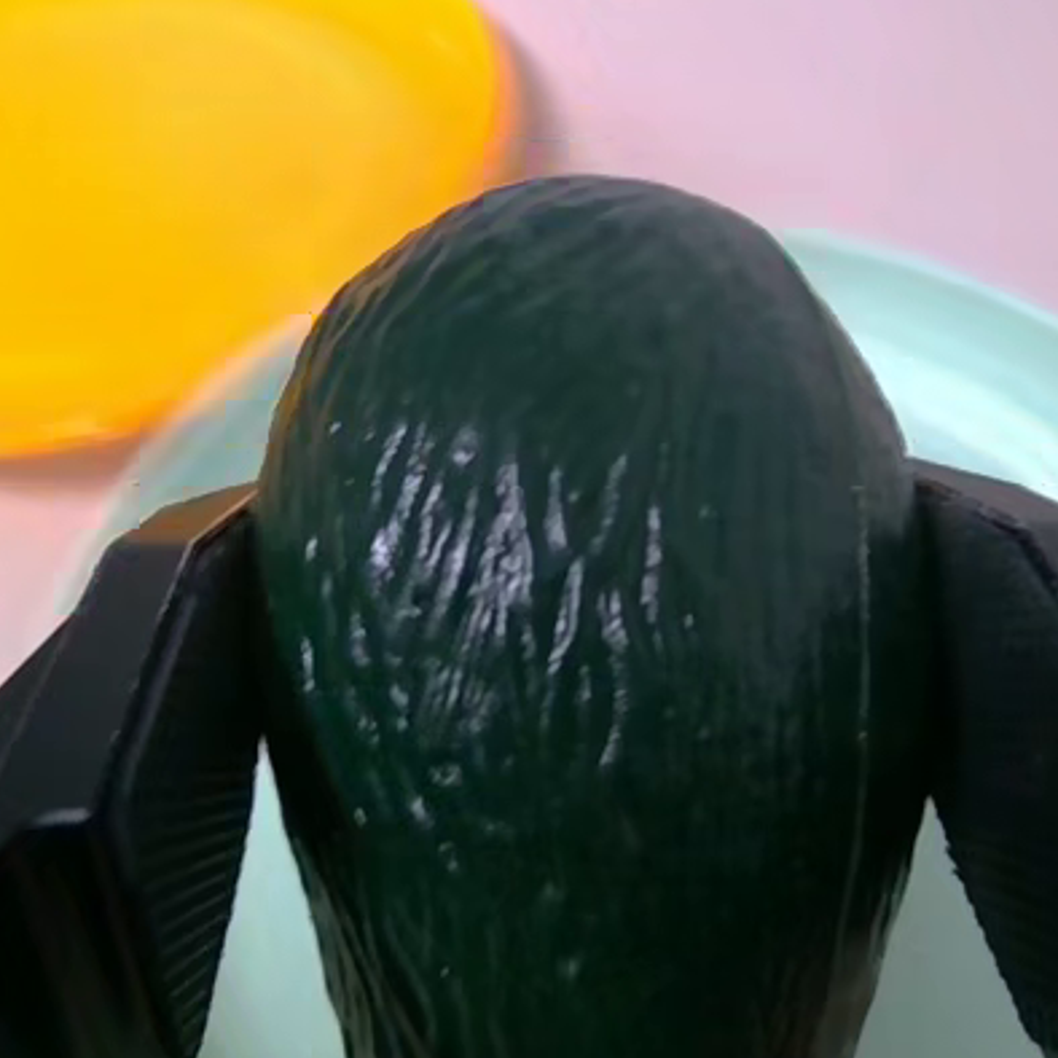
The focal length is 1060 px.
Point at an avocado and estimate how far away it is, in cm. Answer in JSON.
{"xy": [586, 535], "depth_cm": 6.8}
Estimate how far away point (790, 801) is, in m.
0.067
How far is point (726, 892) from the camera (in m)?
0.065
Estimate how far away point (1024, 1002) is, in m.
0.072
